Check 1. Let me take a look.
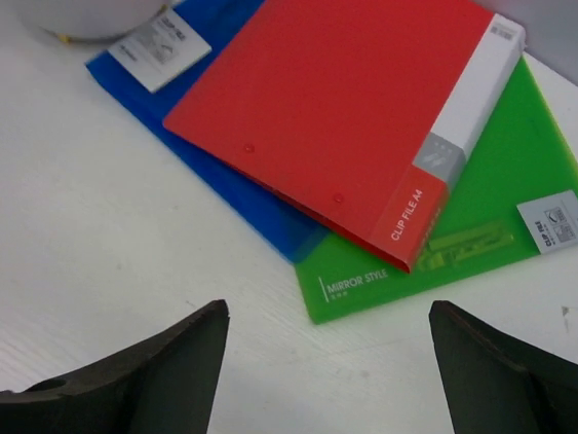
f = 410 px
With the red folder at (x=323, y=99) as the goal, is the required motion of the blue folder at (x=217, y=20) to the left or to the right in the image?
right
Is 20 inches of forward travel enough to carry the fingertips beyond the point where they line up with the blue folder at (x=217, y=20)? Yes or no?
yes
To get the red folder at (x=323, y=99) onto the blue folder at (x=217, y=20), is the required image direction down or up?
up
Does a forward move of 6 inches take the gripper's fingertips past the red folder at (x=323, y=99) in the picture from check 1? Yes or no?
no
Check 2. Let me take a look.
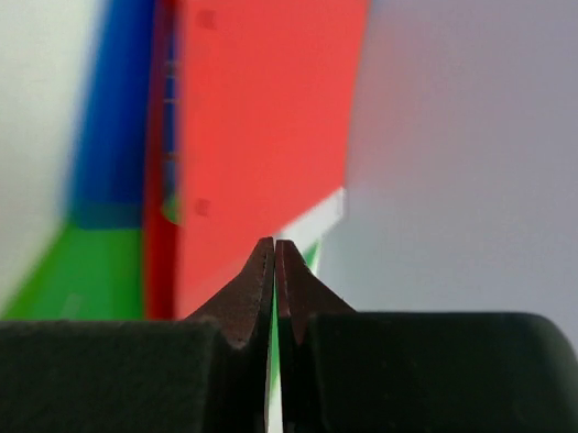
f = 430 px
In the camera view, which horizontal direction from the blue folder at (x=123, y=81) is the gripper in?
right
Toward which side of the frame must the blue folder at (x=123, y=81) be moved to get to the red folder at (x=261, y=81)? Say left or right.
right
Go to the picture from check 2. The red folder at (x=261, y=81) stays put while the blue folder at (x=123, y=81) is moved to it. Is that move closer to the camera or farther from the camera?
farther
